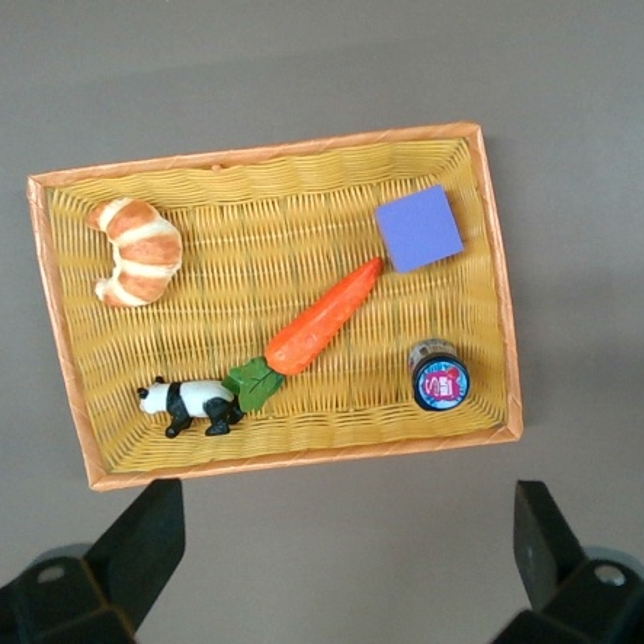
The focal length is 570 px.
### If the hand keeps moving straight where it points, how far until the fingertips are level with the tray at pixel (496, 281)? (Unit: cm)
33.1

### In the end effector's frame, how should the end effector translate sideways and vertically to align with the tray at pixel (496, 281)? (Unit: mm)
right by 107, up by 51

